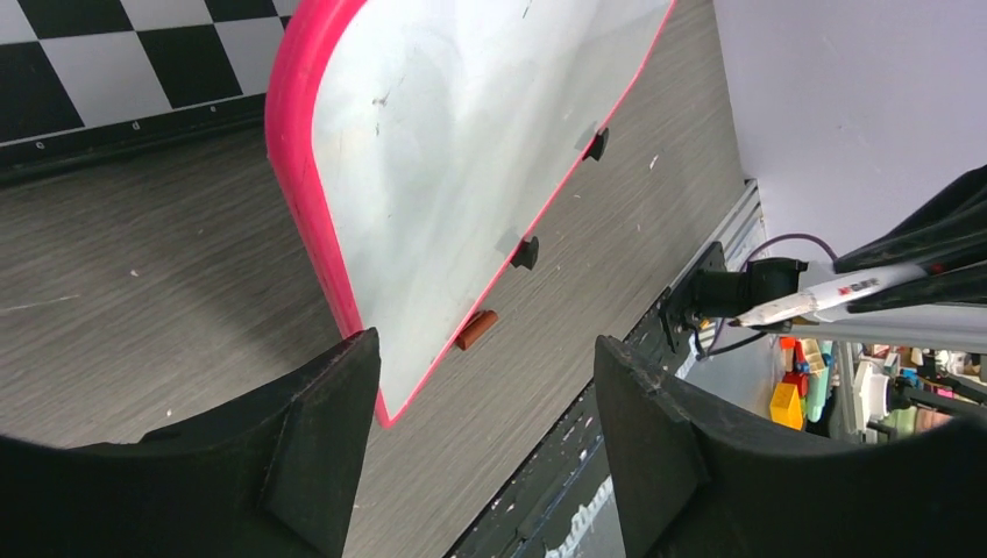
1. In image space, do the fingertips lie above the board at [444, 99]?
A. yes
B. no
B. no
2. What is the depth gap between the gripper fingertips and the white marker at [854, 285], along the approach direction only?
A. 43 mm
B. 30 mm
A. 43 mm
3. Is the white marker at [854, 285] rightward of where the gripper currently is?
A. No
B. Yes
B. Yes
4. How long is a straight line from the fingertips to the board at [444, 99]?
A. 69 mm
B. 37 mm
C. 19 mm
A. 69 mm
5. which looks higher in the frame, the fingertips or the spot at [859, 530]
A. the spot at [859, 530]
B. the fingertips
B. the fingertips
